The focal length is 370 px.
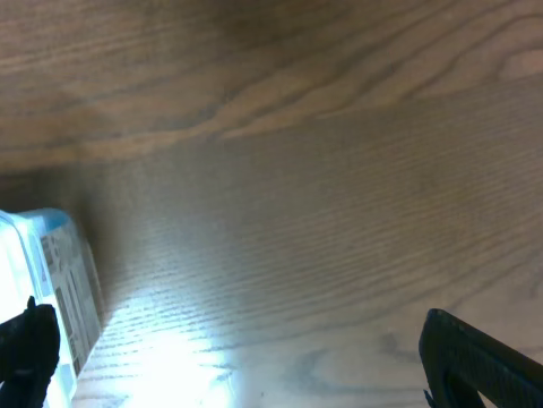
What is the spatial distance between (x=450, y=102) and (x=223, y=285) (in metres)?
0.23

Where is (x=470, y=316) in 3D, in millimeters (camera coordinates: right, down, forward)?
(162, 93, 316)

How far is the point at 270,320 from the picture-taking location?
29.2 centimetres

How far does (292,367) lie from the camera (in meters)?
0.30

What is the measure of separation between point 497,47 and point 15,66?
0.36 m

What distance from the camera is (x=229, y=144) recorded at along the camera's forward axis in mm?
273

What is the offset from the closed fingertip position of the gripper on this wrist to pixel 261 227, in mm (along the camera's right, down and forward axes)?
(1, -17, 189)

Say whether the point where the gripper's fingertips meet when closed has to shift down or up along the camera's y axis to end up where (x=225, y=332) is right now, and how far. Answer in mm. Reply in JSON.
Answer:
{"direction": "down", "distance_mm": 67}

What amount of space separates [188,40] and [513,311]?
1.108 ft

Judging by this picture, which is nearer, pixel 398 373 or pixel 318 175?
pixel 318 175

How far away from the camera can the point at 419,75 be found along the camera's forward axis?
288mm

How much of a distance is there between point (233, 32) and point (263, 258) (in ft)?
0.56

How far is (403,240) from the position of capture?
301 millimetres

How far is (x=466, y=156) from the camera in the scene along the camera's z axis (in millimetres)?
301

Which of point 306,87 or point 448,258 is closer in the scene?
point 306,87

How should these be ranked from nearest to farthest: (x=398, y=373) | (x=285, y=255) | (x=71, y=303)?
(x=71, y=303), (x=285, y=255), (x=398, y=373)

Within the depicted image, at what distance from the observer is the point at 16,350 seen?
0.241ft

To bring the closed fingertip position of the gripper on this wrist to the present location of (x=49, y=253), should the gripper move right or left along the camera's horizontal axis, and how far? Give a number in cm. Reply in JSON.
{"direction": "left", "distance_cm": 11.6}

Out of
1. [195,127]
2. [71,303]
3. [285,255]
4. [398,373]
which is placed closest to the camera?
[71,303]

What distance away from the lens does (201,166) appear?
272 millimetres

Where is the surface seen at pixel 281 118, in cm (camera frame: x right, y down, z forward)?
(0.7, -6.4, 27.6)

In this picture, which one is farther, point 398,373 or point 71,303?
point 398,373

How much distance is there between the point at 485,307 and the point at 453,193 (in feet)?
0.33

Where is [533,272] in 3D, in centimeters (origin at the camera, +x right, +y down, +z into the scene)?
(21.4, 5.6, 32.0)

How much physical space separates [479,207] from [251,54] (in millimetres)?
215

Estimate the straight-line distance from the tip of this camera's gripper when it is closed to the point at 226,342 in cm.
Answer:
21.0

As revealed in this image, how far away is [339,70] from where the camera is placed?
0.28 meters
